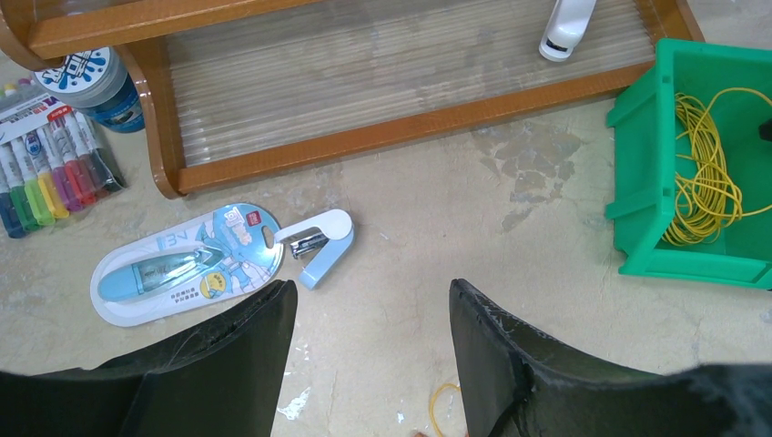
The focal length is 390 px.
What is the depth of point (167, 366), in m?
0.068
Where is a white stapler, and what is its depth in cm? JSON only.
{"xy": [566, 27], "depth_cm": 32.7}
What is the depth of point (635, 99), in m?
0.327
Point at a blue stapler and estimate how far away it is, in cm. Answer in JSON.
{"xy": [320, 241], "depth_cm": 32.7}
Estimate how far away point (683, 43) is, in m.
0.298
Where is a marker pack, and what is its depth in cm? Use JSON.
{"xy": [50, 173], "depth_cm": 34.3}
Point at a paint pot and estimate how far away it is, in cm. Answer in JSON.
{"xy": [91, 77], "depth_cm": 30.0}
